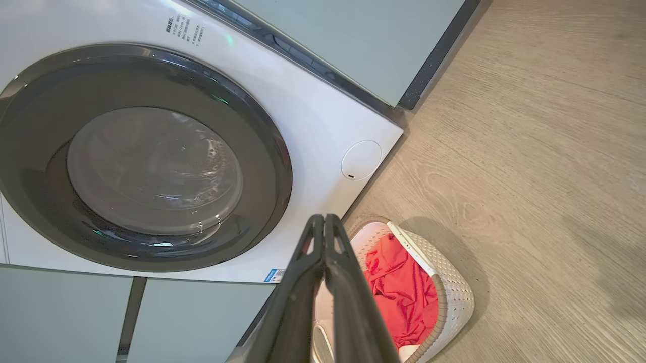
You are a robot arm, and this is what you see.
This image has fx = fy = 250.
> Length of the straight line joining the point at <572, 78> and the point at <322, 168>? Give it in centimetres.
47.8 centimetres.
> depth of the point at <54, 79>
Give it in centimetres.
32.1 centimetres.
> Which has the lower depth value, the point at <322, 168> or the point at <401, 326>?
The point at <401, 326>.
> depth of the point at <369, 84>
Give it in centimetres.
52.9 centimetres.
> Compare the point at <115, 180> with the point at <56, 112>: which one is closer to the camera?
The point at <56, 112>.
> Compute the depth of the point at <572, 78> in camera coordinates. Give it in centimetres.
38.4 centimetres.
> In the actual world, the point at <115, 180> is how far from the point at <401, 326>? Give it in centimetres.
60.8 centimetres.
